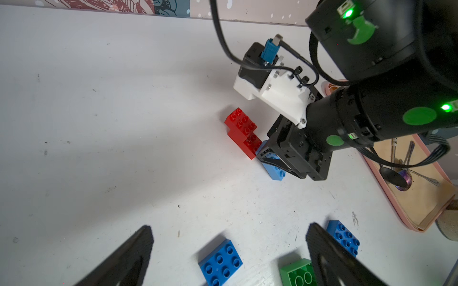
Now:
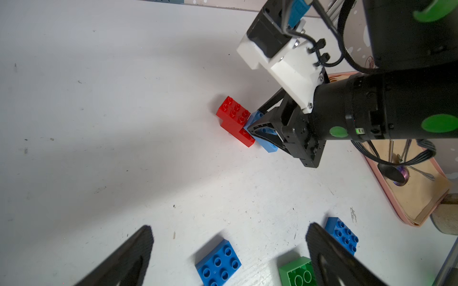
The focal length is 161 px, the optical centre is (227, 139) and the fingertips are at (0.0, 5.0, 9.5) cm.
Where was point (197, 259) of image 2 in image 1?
[200, 257]
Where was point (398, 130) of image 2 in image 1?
[387, 130]
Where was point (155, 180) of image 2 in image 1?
[161, 181]
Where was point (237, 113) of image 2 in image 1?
[244, 124]
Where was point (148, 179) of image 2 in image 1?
[155, 180]
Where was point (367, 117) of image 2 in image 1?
[353, 121]
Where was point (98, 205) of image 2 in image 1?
[108, 204]
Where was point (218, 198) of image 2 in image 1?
[221, 200]
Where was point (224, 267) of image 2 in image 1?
[226, 264]
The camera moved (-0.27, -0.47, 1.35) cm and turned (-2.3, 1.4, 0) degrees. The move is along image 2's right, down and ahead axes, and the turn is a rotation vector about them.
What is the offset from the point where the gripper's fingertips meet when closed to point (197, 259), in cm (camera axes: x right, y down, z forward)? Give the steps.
Match in image 1: (200, 257)
Lens distortion: small
Corrected for the turn = (200, 257) rotated by (2.3, -1.4, 0) degrees = (197, 248)
Disparity in y = 248 - 259 = -11 px
Pixels from centre = 248 - 139 = 109 px
Depth = (focal length * move down - pixels from centre * move ahead) / disparity = (161 * (-0.47) - 109 * 1.35) / (-11) = (-75.67 - 147.15) / (-11) = -222.82 / (-11) = 20.3 cm
Right of the camera ~ -3.8 cm
Down from the camera ~ 14.1 cm
From the fingertips = (right, down, depth) - fingertips = (-3.8, 14.1, 20.3) - (0.0, 5.0, 9.5) = (-3.8, 9.1, 10.8) cm
If I closed now, would that point be between the fingertips? no
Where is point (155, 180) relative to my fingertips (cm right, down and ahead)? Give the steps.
Match in image 1: (161, 181)
Lens distortion: small
Corrected for the turn = (161, 181) rotated by (2.3, -1.4, 0) degrees = (157, 175)
Disparity in y = 175 - 180 = -5 px, too small to triangulate
Depth ~ 22.4 cm
Right of the camera ~ -10.1 cm
Down from the camera ~ 5.2 cm
From the fingertips = (right, down, depth) - fingertips = (-10.1, 5.2, 22.4) - (0.0, 5.0, 9.5) = (-10.1, 0.2, 12.9) cm
If I closed now, would that point be between the fingertips? no
